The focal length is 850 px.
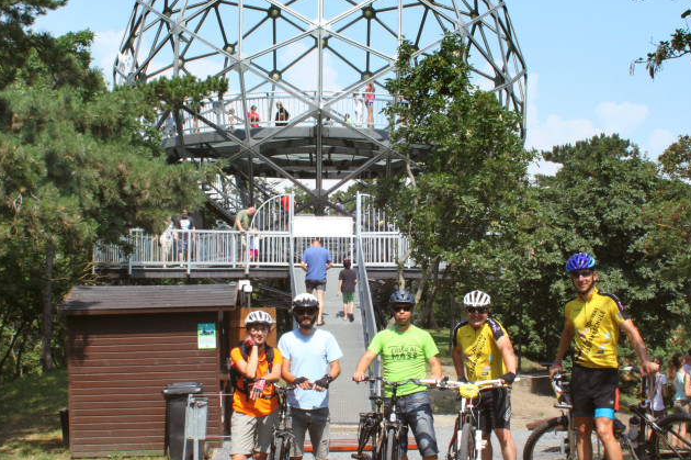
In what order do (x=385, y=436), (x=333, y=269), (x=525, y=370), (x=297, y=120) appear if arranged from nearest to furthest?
(x=385, y=436), (x=333, y=269), (x=297, y=120), (x=525, y=370)

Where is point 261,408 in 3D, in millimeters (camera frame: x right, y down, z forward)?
(-691, 1472, 7029)

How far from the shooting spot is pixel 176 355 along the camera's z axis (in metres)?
11.4

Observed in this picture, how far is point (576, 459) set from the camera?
7.64 m

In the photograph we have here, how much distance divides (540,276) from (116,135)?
1197 centimetres

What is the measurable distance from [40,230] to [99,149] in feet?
7.81

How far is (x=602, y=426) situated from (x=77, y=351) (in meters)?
7.59

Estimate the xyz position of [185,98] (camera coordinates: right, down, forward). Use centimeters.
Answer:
(-347, -287, 1851)

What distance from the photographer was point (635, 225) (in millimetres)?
23979

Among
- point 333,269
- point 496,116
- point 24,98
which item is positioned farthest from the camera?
point 333,269

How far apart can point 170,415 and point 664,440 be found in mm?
6341

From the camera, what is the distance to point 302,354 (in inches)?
271

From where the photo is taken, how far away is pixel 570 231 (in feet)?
80.2

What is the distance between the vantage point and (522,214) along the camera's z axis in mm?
16023

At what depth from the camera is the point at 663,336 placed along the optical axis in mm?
25788

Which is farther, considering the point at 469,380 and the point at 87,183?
the point at 87,183

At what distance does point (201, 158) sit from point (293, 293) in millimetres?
10420

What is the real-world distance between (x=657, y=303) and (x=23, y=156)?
761 inches

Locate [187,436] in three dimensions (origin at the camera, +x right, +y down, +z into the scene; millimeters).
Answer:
(-1802, 2344, 9710)

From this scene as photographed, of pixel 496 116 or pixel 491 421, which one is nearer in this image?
pixel 491 421

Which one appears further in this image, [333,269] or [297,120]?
[297,120]

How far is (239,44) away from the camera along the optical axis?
25758mm

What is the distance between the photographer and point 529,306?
1025 inches
